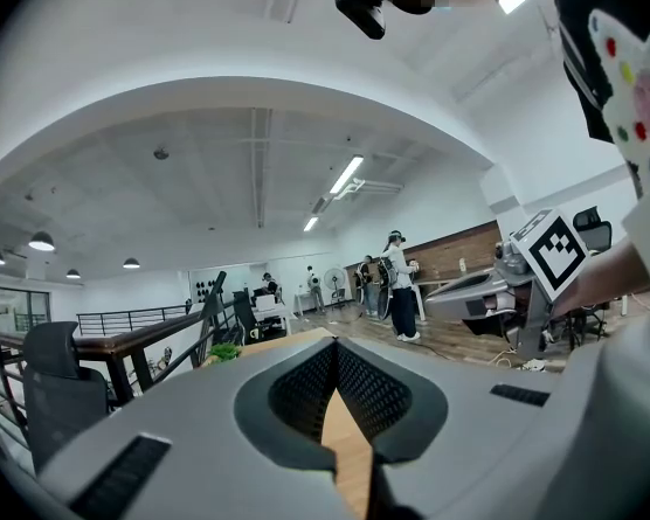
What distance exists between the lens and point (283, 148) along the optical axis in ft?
9.10

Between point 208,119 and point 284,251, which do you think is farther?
point 284,251

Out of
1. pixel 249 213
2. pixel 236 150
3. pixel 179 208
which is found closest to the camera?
pixel 236 150

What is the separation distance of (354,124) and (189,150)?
2830 mm

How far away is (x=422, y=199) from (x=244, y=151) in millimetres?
3602

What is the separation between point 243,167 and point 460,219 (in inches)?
167.89

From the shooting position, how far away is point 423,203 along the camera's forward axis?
3223mm

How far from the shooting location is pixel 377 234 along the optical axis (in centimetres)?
475.2

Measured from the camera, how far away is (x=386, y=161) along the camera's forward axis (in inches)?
129.39

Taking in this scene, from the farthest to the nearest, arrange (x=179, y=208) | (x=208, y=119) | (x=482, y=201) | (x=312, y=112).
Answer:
1. (x=179, y=208)
2. (x=482, y=201)
3. (x=208, y=119)
4. (x=312, y=112)

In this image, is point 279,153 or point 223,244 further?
point 223,244

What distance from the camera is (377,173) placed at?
145.38 inches

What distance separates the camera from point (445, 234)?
2910mm

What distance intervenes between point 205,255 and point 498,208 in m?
7.35

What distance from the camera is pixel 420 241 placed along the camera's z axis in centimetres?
350.1

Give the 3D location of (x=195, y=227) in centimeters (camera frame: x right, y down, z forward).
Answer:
(-442.4, -106.5, 529.5)

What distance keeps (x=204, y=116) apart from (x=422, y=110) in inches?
109.88

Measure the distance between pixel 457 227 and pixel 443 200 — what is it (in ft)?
1.91

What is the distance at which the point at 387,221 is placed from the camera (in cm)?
429.9

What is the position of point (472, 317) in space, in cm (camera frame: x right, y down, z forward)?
(16.3, 6.7, 15.5)

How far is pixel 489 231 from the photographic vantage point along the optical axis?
7.105 feet

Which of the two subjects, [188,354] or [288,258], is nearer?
[188,354]

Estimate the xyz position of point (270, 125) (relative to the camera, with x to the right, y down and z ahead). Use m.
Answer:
(-0.821, -1.934, 2.124)
